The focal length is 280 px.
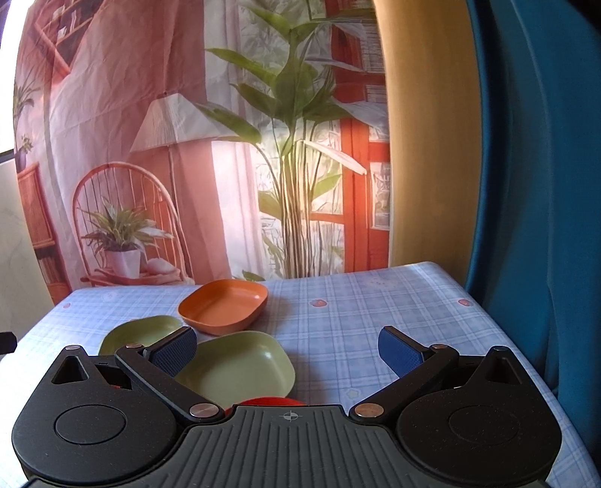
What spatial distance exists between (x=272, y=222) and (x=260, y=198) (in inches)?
2.40

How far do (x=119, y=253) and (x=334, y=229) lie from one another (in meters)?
0.598

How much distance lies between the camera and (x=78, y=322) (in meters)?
0.474

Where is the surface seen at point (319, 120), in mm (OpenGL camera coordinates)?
(64, 295, -530)

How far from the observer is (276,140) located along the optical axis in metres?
0.557

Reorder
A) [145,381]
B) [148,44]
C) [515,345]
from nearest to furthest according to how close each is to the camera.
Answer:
[145,381] < [515,345] < [148,44]

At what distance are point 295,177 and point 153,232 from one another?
391 mm

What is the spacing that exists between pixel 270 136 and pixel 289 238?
0.236 metres

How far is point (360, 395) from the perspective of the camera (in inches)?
11.74

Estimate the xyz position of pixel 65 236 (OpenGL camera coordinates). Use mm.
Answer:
(-745, 86, -720)

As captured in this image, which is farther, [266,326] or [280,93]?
[280,93]

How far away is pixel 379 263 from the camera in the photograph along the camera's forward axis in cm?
62.8

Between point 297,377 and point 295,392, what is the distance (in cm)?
2.4

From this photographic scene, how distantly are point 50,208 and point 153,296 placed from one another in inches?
22.66

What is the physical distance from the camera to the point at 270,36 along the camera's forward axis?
1.506 feet

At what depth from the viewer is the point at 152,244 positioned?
0.688 m

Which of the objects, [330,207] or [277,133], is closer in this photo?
[277,133]

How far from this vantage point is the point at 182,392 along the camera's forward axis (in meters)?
0.062

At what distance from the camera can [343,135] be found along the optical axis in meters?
0.538

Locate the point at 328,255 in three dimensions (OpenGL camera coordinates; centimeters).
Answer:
(9.2, 1.5, -64.7)

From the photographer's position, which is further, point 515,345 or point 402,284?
point 402,284

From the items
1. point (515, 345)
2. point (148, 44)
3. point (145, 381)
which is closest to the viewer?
point (145, 381)

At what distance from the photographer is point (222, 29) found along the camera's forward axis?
45.1 cm
